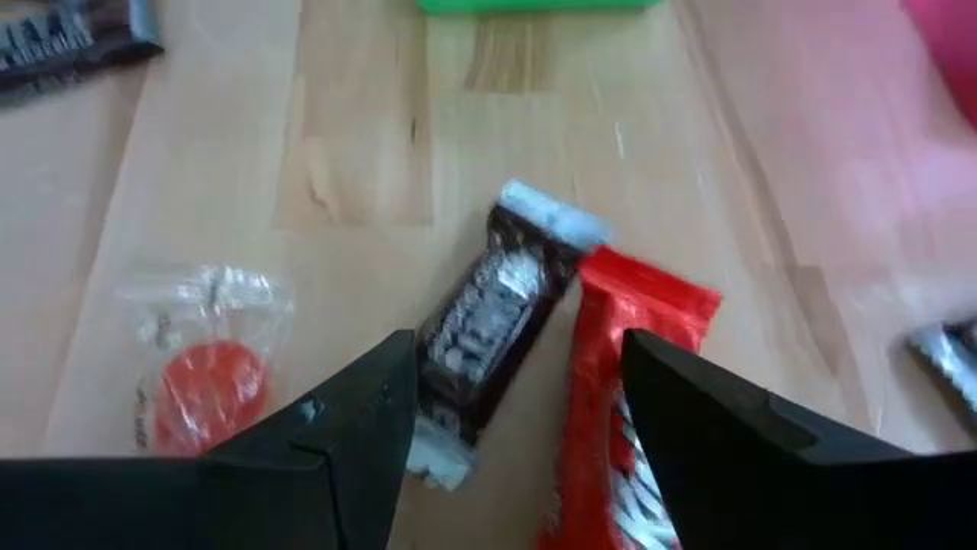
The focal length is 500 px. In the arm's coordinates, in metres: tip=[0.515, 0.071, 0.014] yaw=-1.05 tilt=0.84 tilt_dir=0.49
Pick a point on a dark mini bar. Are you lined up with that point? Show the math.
Dark mini bar: pixel (487, 324)
Going straight down, the gripper lands at: (528, 368)
Offset right in the picture ≈ -0.010 m
Offset up in the picture ≈ 0.009 m
Picture right, in the arm's axes = (cos(yaw), sin(yaw)) = (cos(-1.05), sin(-1.05)) = (0.498, -0.867)
Picture up, in the arm's axes = (-sin(yaw), cos(yaw)) = (0.867, 0.498)
Move = offset right * picture right + offset up * picture up = -0.010 * (0.498, -0.867) + 0.009 * (0.867, 0.498) = (0.003, 0.013) m
Target = tip + move = (0.515, 0.071) + (0.003, 0.013) = (0.518, 0.084) m
Distance to move = sqrt(0.003^2 + 0.013^2) = 0.013 m
Lined up (within 0.02 m)? 0.013 < 0.02, so yes
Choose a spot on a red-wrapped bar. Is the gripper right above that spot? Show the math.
Red-wrapped bar: pixel (625, 401)
Going straight down, the gripper lands at: (528, 368)
Offset right in the picture ≈ 0.018 m
Offset up in the picture ≈ -0.010 m
Picture right, in the arm's axes = (cos(yaw), sin(yaw)) = (cos(-1.05), sin(-1.05)) = (0.498, -0.867)
Picture up, in the arm's axes = (-sin(yaw), cos(yaw)) = (0.867, 0.498)
Move = offset right * picture right + offset up * picture up = 0.018 * (0.498, -0.867) + (-0.010) * (0.867, 0.498) = (0.000, -0.021) m
Target = tip + move = (0.515, 0.071) + (0.000, -0.021) = (0.515, 0.050) m
Distance to move = sqrt(0.000^2 + (-0.021)^2) = 0.021 m
Lined up (within 0.02 m)? 0.021 >= 0.02, so no
